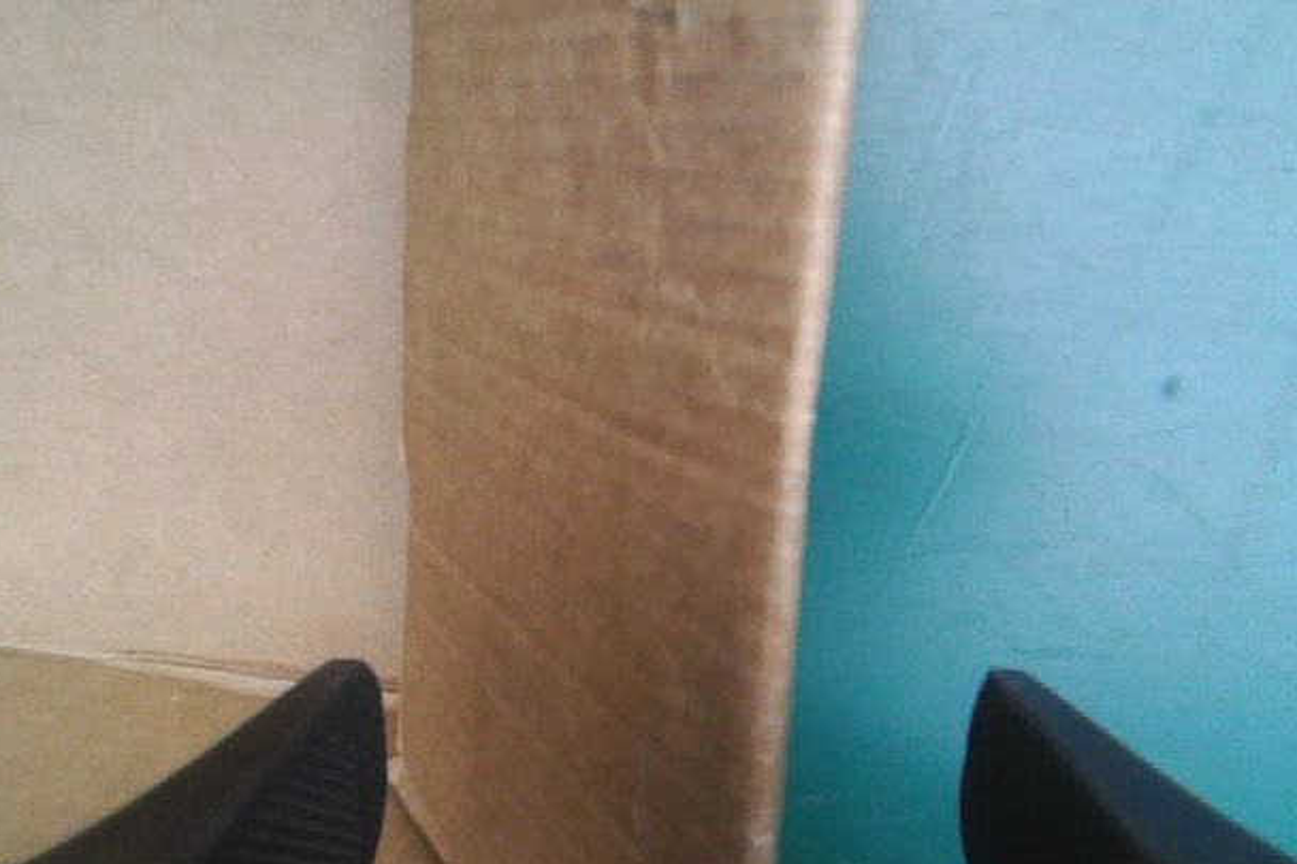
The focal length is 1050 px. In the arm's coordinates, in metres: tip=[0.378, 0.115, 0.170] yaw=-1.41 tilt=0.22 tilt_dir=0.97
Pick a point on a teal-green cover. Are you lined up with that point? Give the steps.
Teal-green cover: at (1080, 470)
Going straight down, the gripper lands at: (741, 532)
Error right in the picture ≈ 0.062 m
Error up in the picture ≈ 0.016 m
Picture right, in the arm's axes = (cos(yaw), sin(yaw)) = (cos(-1.41), sin(-1.41)) = (0.160, -0.987)
Picture up, in the arm's axes = (-sin(yaw), cos(yaw)) = (0.987, 0.160)
Move = error right * picture right + error up * picture up = 0.062 * (0.160, -0.987) + 0.016 * (0.987, 0.160) = (0.026, -0.059) m
New position = tip + move = (0.378, 0.115) + (0.026, -0.059) = (0.404, 0.056) m
Length of the move = sqrt(0.026^2 + (-0.059)^2) = 0.064 m
Lined up (within 0.02 m)? 0.064 >= 0.02, so no
